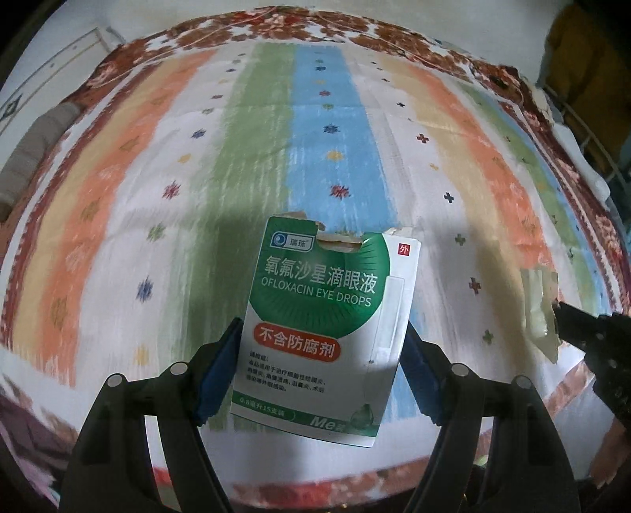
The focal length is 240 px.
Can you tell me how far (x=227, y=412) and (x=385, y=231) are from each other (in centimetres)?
22.0

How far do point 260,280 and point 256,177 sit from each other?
184 millimetres

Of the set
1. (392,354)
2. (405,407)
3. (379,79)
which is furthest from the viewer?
(379,79)

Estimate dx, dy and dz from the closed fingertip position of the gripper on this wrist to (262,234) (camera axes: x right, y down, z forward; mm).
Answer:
(-53, -60, 91)

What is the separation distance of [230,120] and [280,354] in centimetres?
33.6

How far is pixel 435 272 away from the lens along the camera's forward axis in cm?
22.6

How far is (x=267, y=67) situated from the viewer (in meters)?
0.387

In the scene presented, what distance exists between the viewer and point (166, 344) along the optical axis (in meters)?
0.164

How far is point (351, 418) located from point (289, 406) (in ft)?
0.089

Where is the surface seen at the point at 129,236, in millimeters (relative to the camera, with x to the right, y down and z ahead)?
(-203, -26, 200)

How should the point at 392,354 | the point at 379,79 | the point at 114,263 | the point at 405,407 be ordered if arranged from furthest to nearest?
the point at 379,79
the point at 114,263
the point at 405,407
the point at 392,354

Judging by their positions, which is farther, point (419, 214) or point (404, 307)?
point (419, 214)

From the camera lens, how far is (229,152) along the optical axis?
0.872 feet

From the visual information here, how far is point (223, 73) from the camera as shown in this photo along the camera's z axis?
369mm

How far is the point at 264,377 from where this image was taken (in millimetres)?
95

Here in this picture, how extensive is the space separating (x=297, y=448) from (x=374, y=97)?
1.666 ft

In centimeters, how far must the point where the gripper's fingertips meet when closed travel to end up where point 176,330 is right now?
12.7

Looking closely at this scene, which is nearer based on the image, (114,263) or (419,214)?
(114,263)

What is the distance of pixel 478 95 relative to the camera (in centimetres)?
52.7

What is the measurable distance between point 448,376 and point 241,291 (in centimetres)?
16.8

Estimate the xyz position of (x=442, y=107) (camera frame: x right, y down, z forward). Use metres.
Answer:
(0.272, -0.337, 0.405)

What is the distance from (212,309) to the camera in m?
0.185

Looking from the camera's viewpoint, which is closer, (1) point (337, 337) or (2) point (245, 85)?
(1) point (337, 337)

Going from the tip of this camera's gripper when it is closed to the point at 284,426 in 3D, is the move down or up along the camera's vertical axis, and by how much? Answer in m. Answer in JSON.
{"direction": "down", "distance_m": 0.039}

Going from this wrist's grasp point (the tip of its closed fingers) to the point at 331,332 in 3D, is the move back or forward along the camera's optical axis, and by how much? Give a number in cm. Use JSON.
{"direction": "back", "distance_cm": 3.5}

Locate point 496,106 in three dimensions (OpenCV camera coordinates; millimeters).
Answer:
(597, -519, 525)

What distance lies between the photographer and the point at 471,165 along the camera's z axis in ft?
1.047
